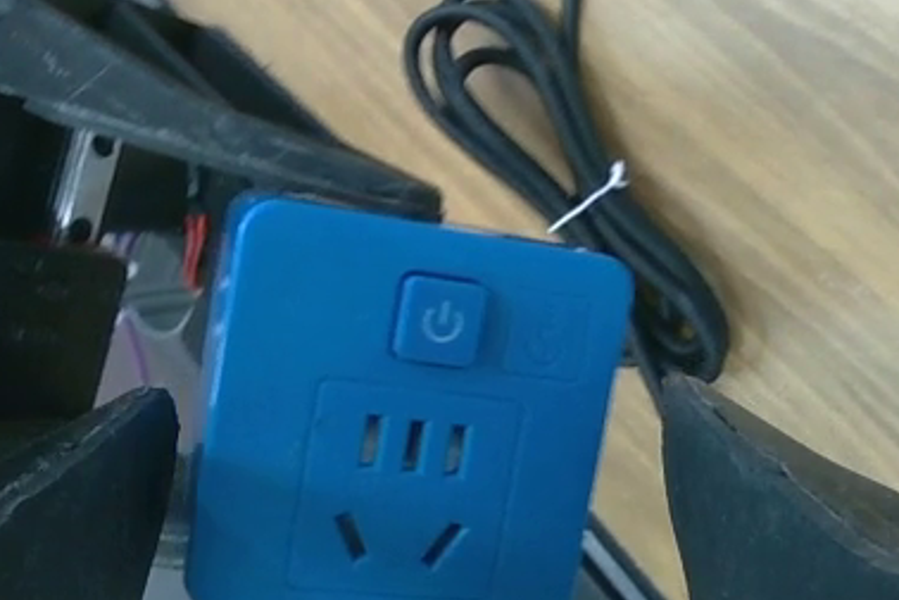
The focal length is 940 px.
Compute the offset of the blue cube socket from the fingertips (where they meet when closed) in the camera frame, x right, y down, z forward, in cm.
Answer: [0.0, -0.5, -1.5]
